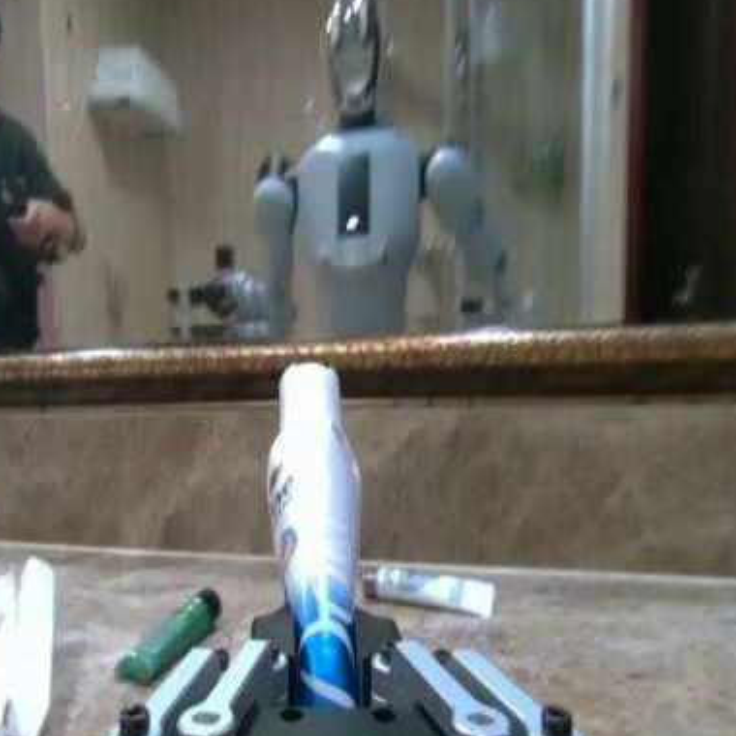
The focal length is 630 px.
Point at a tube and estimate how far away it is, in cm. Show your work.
Position in the image: (314, 510)
Endpoints: (274, 535), (359, 534)
Size in the image = sqrt((359 - 274)^2 + (535 - 534)^2) = 85 px
Real size ≈ 2.9 cm
Depth = focal length * real size / size in the image = 630 * 2.9 / 85 = 21.5 cm
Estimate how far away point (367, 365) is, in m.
0.636
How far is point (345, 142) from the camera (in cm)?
142.0
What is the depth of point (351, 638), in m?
0.190
